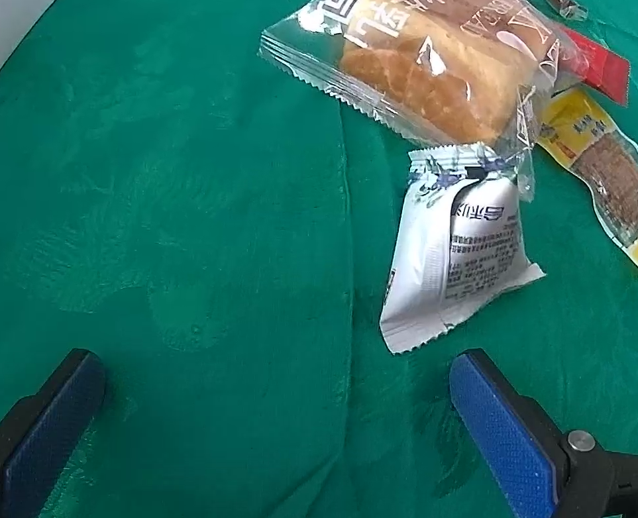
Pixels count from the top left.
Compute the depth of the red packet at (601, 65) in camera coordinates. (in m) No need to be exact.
0.16 m.
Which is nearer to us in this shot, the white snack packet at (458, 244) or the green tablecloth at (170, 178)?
The white snack packet.
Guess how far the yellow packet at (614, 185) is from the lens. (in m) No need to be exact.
0.15 m.
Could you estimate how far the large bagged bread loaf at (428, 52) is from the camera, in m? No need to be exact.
0.12 m.
